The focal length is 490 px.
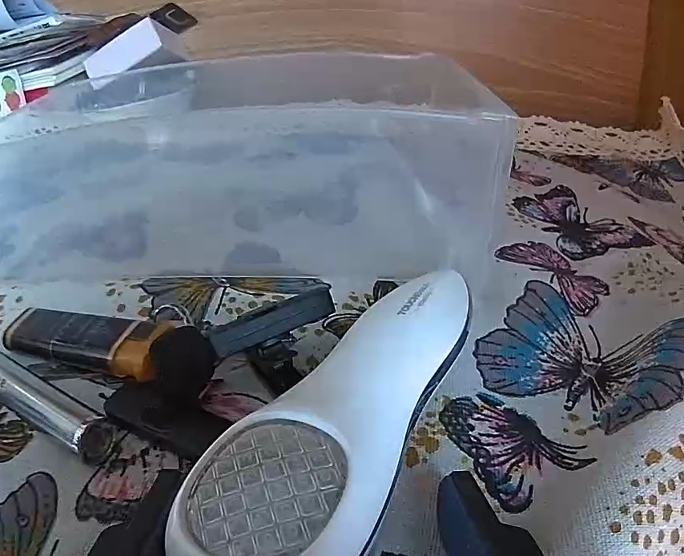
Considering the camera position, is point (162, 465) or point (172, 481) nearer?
point (172, 481)

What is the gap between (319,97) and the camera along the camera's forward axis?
12.50 inches

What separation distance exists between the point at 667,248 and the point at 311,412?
23.7cm

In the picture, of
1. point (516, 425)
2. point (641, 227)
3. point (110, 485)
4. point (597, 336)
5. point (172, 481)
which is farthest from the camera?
point (641, 227)

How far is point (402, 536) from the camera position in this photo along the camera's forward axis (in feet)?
0.351

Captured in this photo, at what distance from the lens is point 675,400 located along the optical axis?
0.117 m

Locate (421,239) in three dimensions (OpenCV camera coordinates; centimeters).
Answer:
(3.1, -1.6, 19.3)

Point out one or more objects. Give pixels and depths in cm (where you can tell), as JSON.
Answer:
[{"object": "clear bin", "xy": [245, 191]}, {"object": "white lint shaver", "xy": [317, 462], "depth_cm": 9.2}]

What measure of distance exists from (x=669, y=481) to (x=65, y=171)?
0.228 meters

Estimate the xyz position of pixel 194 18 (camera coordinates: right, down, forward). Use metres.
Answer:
(-0.130, -0.247, 0.402)

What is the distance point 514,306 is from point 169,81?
0.855 feet

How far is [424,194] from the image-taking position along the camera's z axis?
0.591 feet

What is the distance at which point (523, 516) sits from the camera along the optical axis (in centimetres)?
10.8

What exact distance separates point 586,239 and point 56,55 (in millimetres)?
406

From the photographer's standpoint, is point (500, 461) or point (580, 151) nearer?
point (500, 461)

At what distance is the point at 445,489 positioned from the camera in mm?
99

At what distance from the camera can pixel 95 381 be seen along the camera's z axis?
0.151 meters

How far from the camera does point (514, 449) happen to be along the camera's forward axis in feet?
0.425
